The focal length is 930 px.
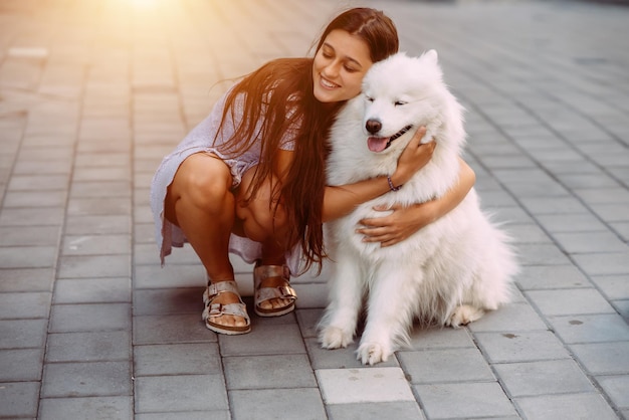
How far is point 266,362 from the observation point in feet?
10.3

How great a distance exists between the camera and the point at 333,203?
10.3 feet

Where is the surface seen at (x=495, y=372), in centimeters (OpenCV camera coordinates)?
(61, 54, 310)

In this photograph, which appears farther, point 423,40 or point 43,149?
point 423,40

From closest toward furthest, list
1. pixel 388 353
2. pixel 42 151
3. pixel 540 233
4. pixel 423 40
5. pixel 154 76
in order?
pixel 388 353 < pixel 540 233 < pixel 42 151 < pixel 154 76 < pixel 423 40

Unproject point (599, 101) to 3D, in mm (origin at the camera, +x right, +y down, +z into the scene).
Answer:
(2170, -823, 7059)

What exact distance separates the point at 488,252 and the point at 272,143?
2.96 feet

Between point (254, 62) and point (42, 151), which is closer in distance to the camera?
point (42, 151)

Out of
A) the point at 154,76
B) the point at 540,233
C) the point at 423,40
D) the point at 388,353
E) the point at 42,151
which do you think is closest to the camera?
the point at 388,353

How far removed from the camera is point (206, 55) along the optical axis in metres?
8.16

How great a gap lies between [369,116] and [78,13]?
8129 millimetres

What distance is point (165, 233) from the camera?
3.51 meters

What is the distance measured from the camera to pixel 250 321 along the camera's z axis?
3459 millimetres

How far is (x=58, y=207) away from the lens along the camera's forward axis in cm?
454

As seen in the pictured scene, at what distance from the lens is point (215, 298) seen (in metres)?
3.42

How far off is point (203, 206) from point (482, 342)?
1.11m

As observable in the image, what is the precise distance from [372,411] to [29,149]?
333 centimetres

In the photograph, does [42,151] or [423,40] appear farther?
[423,40]

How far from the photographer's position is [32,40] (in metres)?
8.41

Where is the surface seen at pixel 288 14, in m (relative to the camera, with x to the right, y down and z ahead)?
(-0.30, -2.32, 11.01)

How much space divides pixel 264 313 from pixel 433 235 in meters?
0.73

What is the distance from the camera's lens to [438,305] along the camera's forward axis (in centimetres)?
342

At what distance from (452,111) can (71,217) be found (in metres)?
2.17
